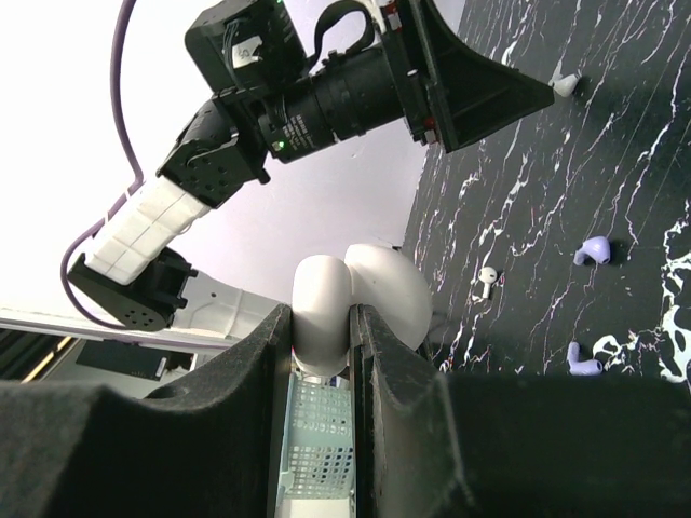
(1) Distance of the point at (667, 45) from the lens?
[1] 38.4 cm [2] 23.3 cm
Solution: [2]
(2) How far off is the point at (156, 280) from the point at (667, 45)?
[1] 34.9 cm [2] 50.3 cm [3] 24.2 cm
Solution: [2]
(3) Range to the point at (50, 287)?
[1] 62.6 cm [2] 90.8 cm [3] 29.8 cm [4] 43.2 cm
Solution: [2]
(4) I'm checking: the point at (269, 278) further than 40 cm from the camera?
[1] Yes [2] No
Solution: [1]
